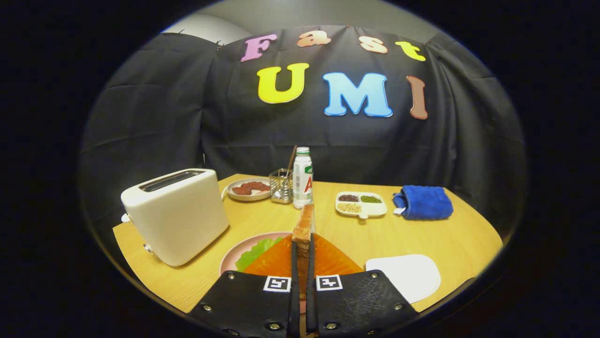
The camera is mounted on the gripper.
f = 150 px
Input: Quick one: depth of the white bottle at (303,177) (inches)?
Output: ~17.0 inches
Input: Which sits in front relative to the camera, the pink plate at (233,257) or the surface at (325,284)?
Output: the surface at (325,284)
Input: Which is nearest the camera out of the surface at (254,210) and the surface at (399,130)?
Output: the surface at (254,210)
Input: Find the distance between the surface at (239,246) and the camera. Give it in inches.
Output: ~9.6 inches
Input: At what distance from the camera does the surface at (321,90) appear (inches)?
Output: ~27.2 inches
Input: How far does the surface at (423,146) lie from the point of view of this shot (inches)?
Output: ~24.3 inches
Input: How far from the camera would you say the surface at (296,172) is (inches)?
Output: ~17.0 inches
